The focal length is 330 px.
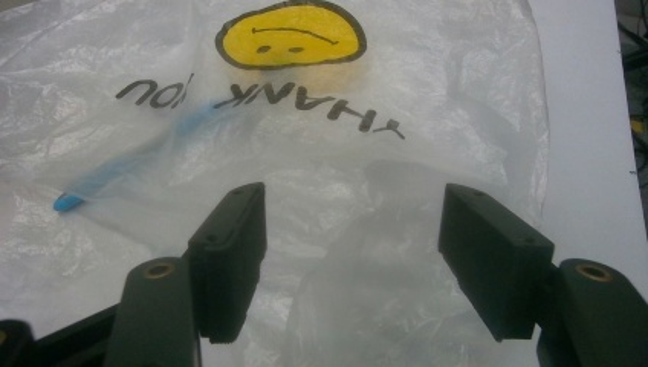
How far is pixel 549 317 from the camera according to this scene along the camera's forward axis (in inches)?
2.56

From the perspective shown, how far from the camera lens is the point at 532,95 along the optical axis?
0.240 meters

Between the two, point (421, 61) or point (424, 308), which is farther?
point (421, 61)

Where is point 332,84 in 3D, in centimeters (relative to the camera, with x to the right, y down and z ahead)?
(0.7, -7.5, 25.2)

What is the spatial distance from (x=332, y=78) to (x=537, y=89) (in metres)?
0.152

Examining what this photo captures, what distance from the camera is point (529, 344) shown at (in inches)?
5.97

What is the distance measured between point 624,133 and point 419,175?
14.2 centimetres

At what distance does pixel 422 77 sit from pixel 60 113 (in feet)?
0.908

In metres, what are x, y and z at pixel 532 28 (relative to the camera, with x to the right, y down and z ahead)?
(0.179, -0.133, 0.282)

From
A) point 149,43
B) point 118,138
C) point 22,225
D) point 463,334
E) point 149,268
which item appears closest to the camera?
point 149,268

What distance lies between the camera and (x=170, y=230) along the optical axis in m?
0.192

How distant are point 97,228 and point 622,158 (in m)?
0.324

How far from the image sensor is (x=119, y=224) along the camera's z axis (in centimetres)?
19.6

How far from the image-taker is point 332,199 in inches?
7.84

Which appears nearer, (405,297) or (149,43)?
(405,297)

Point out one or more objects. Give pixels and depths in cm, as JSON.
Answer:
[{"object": "toothbrush", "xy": [69, 202], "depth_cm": 20.5}]

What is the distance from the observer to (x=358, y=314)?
163 millimetres

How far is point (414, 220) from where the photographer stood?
189mm
